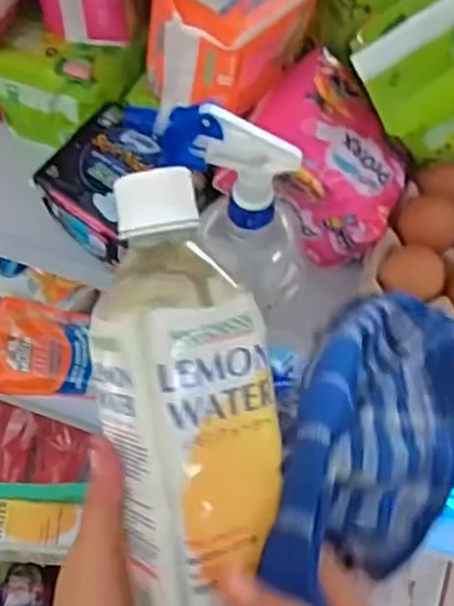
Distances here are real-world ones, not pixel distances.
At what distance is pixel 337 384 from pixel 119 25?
0.378m

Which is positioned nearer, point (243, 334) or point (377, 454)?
point (243, 334)

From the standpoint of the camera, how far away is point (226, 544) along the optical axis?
26.2 cm

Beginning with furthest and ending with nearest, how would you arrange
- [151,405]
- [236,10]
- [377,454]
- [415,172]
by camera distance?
[415,172], [236,10], [377,454], [151,405]

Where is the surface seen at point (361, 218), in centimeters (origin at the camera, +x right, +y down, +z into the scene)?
(9.4, -5.8, 51.9)

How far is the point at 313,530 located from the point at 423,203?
32.2 centimetres

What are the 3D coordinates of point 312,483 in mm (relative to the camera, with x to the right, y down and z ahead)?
(33, 70, 271)

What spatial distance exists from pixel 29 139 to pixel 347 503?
18.87 inches

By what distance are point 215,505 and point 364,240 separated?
0.313m

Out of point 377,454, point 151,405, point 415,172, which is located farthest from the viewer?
point 415,172

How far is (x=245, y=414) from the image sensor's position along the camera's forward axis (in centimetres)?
26.5

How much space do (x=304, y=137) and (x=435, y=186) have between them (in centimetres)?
12.4

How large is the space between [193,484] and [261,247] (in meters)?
0.286

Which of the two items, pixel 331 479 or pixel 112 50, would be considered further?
pixel 112 50

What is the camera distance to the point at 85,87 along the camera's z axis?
0.571 metres

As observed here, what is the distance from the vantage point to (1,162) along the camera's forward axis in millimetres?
651

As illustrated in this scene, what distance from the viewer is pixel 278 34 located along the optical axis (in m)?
0.499

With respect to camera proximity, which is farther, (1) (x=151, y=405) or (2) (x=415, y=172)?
(2) (x=415, y=172)

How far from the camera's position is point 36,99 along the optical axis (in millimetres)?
592

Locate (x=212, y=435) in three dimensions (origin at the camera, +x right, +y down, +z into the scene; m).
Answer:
(-0.005, 0.049, 0.257)

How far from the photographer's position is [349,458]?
0.282 metres

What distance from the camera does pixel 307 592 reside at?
25.8 cm

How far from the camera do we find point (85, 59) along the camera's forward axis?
57.5 cm
